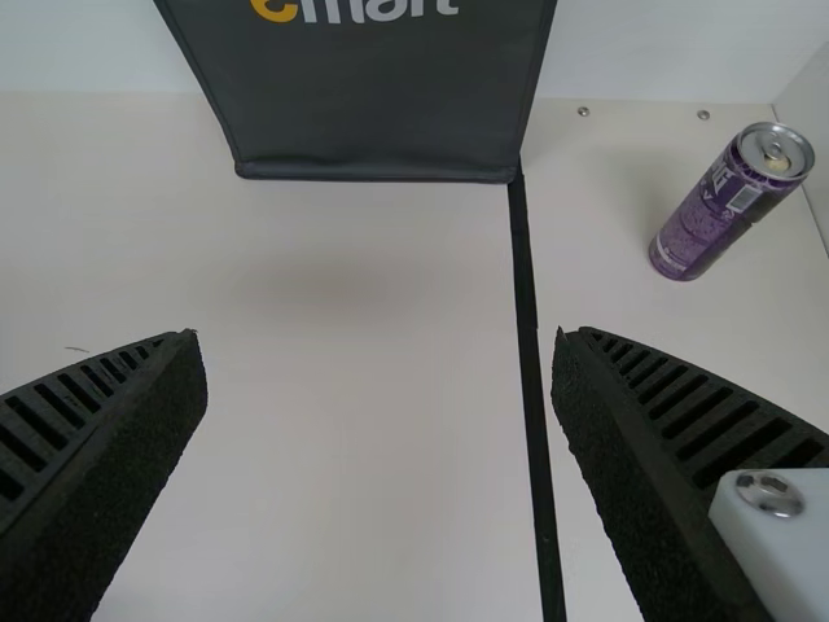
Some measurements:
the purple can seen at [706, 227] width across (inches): 2.2
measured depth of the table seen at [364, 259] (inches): 19.7
